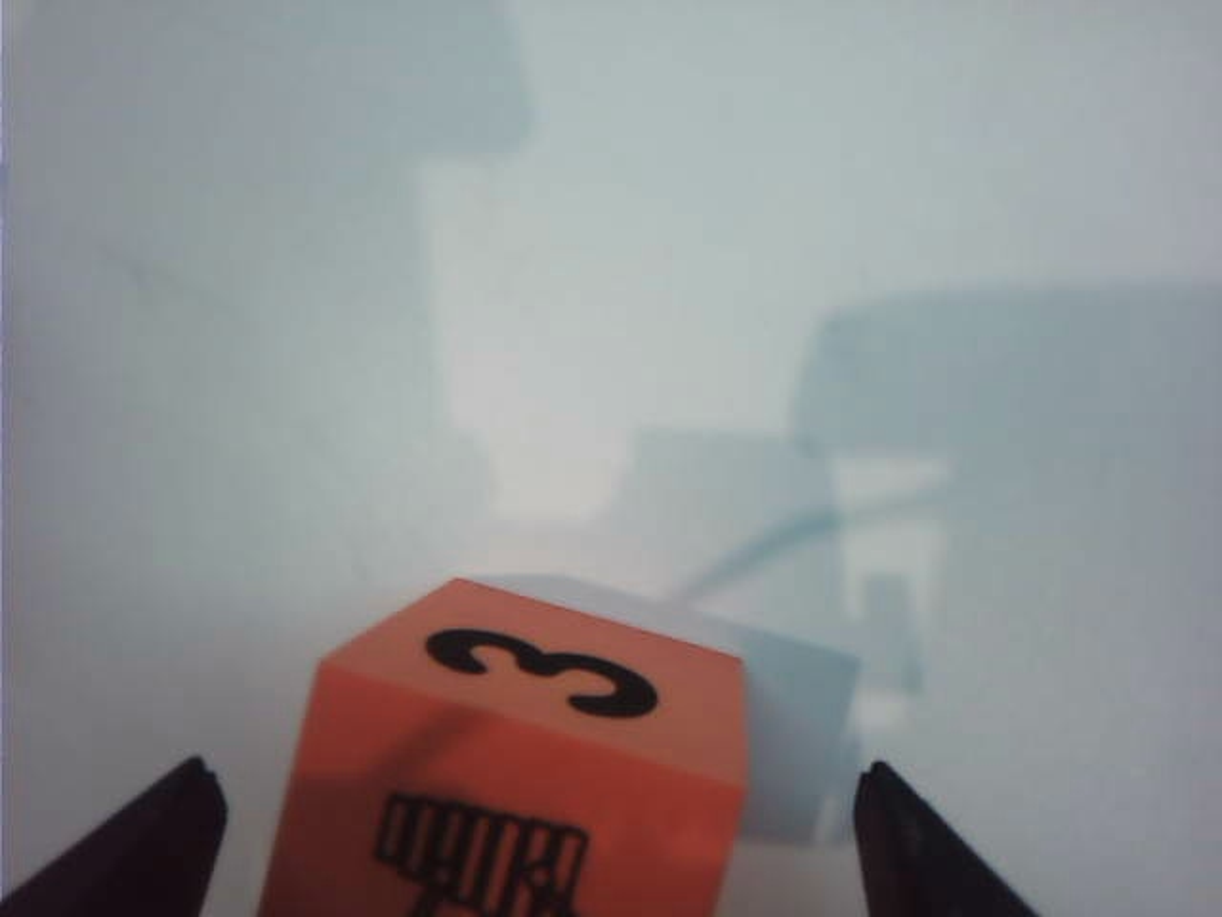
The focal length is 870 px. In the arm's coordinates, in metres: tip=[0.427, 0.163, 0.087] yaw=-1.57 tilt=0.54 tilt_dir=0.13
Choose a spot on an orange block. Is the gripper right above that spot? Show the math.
Orange block: pixel (518, 767)
Where the gripper would land: (540, 794)
Error right in the picture ≈ -0.003 m
Error up in the picture ≈ 0.003 m
Picture right, in the arm's axes = (cos(yaw), sin(yaw)) = (cos(-1.57), sin(-1.57)) = (0.001, -1.000)
Picture up, in the arm's axes = (-sin(yaw), cos(yaw)) = (1.000, 0.001)
Move = error right * picture right + error up * picture up = -0.003 * (0.001, -1.000) + 0.003 * (1.000, 0.001) = (0.003, 0.003) m
New position = tip + move = (0.427, 0.163) + (0.003, 0.003) = (0.430, 0.166) m
Distance to move = sqrt(0.003^2 + 0.003^2) = 0.004 m
Lined up (within 0.02 m)? 0.004 < 0.02, so yes
